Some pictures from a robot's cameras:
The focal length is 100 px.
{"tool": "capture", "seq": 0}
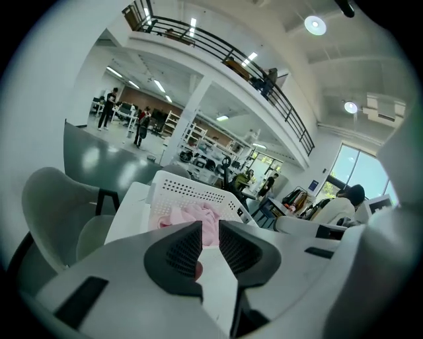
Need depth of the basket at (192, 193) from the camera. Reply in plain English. Close to 39.4 cm.
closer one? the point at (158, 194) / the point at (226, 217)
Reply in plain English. Closer: the point at (158, 194)
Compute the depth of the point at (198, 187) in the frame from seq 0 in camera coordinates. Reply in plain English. 39.4 cm from the camera.
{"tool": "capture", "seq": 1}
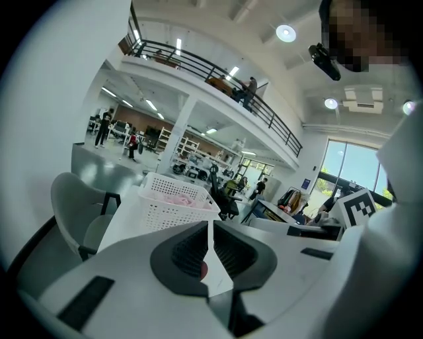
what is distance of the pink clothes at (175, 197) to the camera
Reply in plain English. Estimated at 53.0 cm.
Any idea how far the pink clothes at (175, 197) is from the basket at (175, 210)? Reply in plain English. Roughly 19.2 cm.
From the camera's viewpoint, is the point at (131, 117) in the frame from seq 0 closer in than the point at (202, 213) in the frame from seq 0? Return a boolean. False
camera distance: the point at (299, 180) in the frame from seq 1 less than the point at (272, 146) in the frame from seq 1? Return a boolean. False
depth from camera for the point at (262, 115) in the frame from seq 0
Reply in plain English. Estimated at 233.1 cm.
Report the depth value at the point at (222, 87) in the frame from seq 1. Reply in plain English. Somewhere near 256.0 cm.
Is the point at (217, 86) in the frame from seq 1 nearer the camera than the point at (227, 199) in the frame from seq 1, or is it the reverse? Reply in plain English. I'd say the point at (227, 199) in the frame from seq 1.
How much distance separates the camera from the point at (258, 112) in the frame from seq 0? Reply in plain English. 227.9 cm, roughly.
